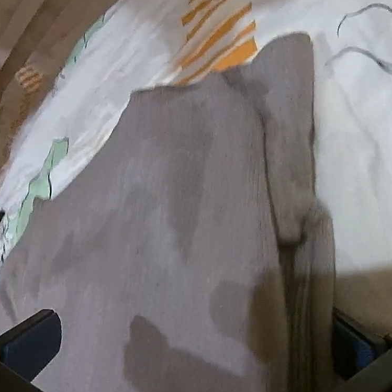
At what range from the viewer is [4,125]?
1.230 meters

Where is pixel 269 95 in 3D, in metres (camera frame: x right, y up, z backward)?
(0.038, 0.052, -0.196)

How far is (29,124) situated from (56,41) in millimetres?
375

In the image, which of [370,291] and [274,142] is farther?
[274,142]

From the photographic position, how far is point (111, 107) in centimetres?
48.0

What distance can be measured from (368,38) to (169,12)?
37.1cm

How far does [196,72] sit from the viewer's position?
32.2cm

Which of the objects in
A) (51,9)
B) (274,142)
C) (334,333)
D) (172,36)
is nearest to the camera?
(334,333)

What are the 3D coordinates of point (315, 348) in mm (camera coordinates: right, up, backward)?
(37, -46, -109)

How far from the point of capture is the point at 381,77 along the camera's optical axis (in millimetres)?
155

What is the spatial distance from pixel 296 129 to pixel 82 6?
45.35 inches

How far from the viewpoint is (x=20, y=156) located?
837 millimetres

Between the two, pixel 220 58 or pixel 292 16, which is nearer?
pixel 292 16

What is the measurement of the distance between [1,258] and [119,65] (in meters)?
0.389

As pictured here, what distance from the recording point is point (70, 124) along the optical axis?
0.657 m

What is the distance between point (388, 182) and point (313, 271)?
4.3 centimetres

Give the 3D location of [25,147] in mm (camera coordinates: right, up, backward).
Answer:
(-387, 114, -827)

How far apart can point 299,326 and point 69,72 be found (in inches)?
33.43

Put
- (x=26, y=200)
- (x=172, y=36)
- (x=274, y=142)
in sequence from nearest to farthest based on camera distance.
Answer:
(x=274, y=142) → (x=172, y=36) → (x=26, y=200)

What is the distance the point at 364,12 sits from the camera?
0.604ft

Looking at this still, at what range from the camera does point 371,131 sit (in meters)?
0.148

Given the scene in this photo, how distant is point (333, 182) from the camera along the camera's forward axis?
153 millimetres

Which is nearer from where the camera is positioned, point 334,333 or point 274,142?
point 334,333
